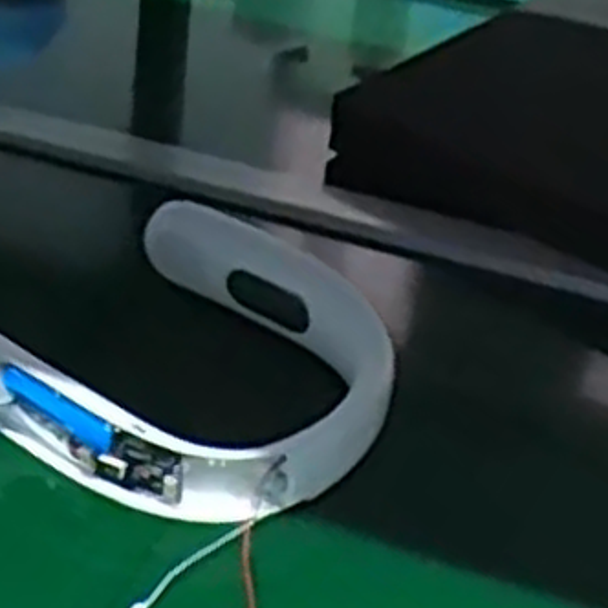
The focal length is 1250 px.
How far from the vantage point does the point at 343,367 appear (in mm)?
669

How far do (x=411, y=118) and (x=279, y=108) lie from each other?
0.379 meters

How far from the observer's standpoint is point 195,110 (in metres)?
1.320

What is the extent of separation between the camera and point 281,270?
69.7 centimetres

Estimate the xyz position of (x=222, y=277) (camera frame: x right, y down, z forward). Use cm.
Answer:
(-4.7, -1.5, 71.9)

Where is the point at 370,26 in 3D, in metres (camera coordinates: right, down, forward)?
(0.063, -0.265, 1.239)

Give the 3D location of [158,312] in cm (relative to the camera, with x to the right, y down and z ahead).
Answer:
(-10.8, 0.6, 92.5)

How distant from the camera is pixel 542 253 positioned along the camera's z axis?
3.026ft

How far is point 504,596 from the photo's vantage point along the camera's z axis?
0.589 meters

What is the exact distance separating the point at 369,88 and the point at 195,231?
0.242 m

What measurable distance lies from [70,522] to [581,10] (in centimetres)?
64.2

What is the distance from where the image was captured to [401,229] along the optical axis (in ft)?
2.943

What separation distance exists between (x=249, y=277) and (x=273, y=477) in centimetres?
15.8

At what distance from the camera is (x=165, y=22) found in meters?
1.290

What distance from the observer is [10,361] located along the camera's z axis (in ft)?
1.978

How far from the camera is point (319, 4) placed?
124.1cm
